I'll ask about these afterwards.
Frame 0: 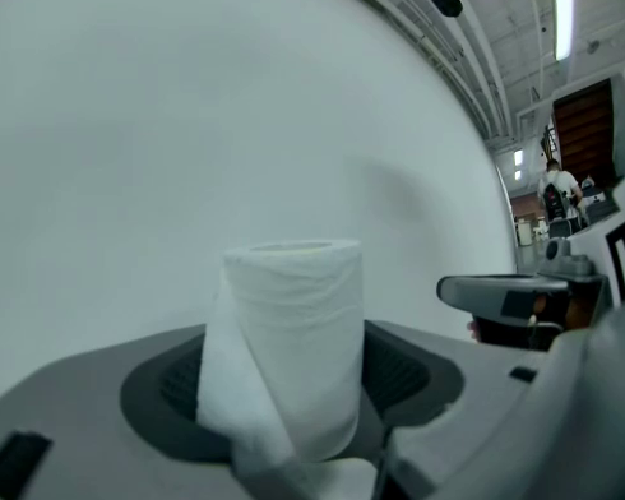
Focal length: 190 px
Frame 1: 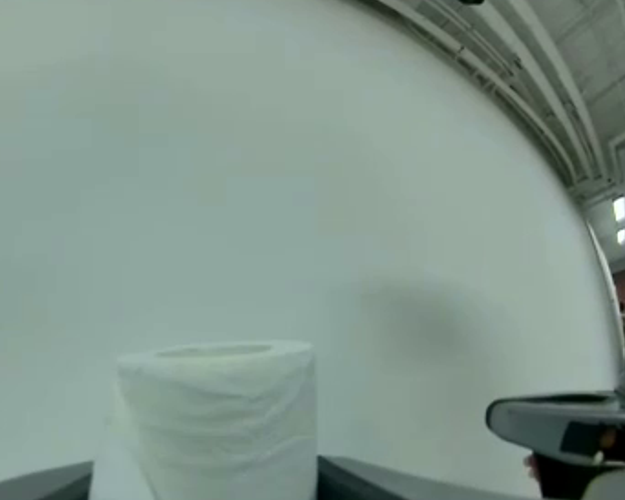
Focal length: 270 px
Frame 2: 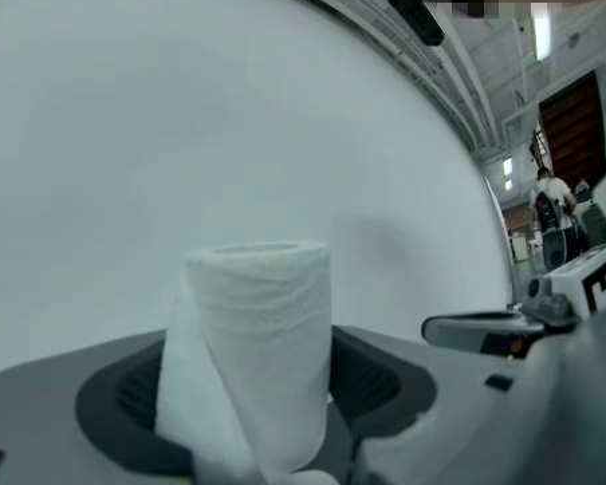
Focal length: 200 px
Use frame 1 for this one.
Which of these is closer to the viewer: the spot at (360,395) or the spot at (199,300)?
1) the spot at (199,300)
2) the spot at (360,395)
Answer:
1) the spot at (199,300)
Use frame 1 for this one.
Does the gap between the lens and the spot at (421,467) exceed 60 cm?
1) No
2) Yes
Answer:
1) No
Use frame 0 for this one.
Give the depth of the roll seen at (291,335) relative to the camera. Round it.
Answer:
6 cm
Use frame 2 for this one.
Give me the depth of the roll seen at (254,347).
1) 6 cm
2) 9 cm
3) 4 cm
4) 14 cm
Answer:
1) 6 cm
